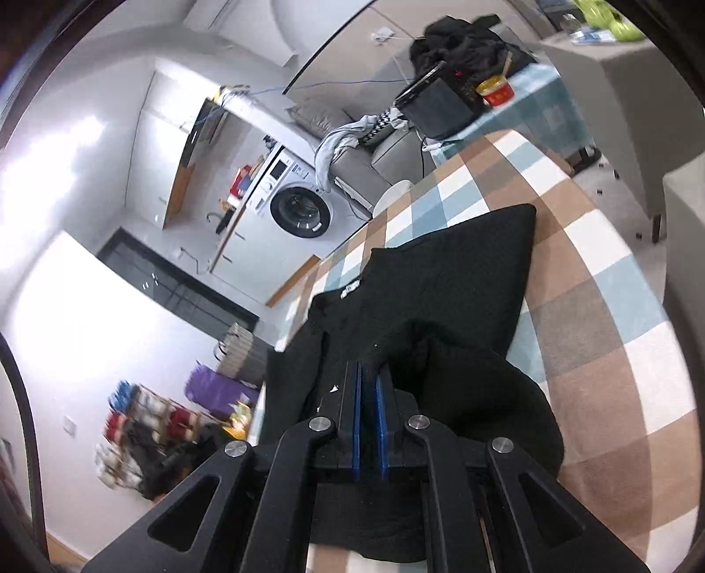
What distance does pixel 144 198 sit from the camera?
7.602 ft

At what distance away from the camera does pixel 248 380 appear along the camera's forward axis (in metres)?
1.821

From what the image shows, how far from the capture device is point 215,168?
8.019 feet

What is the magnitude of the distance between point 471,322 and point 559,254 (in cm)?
10.9

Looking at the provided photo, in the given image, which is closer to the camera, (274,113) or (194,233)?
(274,113)

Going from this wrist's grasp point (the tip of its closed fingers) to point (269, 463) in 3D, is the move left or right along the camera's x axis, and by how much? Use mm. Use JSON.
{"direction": "left", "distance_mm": 29}

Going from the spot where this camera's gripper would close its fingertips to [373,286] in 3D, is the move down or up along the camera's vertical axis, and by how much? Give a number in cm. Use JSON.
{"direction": "up", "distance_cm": 6.1}

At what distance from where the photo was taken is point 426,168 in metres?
1.587

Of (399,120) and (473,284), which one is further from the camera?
(399,120)

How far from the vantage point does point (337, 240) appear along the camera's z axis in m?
2.480

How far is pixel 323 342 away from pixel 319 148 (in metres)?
1.671

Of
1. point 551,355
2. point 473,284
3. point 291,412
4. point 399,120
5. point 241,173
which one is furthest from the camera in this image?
point 241,173

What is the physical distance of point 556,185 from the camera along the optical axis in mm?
233

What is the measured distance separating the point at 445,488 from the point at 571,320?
186mm

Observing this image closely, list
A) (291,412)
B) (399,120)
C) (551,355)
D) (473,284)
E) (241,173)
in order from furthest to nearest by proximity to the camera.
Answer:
(241,173), (399,120), (291,412), (473,284), (551,355)

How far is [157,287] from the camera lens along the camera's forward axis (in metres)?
2.476

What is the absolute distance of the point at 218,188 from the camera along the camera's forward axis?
8.615 feet

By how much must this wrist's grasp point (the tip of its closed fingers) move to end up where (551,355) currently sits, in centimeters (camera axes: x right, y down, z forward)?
(14.3, 0.5, 4.0)

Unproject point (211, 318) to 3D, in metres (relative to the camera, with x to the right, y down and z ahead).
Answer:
(-1.806, 0.194, 2.865)

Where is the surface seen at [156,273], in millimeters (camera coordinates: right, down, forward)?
(-2446, -332, 2510)

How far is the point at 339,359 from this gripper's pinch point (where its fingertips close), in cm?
27.4

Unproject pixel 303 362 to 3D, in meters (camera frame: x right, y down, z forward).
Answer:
(-0.104, 0.106, 0.460)

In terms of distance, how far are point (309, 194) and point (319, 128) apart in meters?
0.561

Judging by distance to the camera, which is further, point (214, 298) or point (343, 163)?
point (214, 298)

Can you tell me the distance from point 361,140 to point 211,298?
2481mm

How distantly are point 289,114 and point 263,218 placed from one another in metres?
1.016

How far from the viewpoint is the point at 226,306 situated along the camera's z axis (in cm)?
305.2
